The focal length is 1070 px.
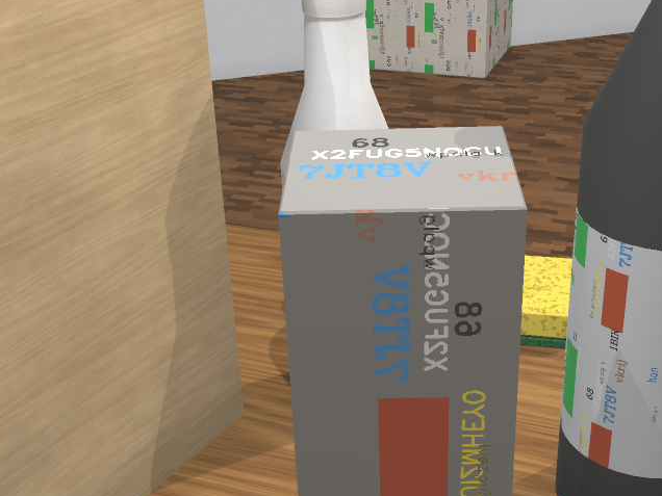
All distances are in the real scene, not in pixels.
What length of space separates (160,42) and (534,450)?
27.4 cm

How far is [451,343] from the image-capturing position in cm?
34.6

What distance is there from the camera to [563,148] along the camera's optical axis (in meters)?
2.802

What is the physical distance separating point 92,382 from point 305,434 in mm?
144

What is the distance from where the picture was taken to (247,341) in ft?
2.121

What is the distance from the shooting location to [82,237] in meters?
0.446

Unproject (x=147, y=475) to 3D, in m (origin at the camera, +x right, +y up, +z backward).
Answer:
(-0.090, -0.112, -0.520)

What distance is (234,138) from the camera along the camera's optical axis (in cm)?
295.8

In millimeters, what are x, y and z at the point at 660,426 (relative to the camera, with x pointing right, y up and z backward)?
(138, -75, -447)

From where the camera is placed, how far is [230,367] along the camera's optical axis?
0.559 m

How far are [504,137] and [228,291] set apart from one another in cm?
21.2

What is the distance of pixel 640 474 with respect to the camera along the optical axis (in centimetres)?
46.0

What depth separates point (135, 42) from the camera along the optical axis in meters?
0.447

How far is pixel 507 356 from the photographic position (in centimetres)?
34.7

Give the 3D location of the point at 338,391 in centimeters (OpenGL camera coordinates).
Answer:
(0.3, -4.8, -35.6)
